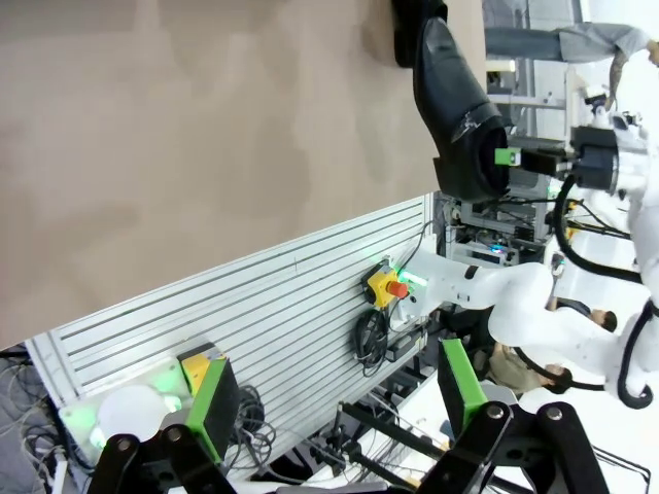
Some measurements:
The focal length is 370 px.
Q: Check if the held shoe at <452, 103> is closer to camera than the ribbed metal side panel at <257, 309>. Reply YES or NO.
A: YES
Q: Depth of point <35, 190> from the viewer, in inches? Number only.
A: 12
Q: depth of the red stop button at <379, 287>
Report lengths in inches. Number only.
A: 35
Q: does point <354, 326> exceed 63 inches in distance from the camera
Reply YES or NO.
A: NO
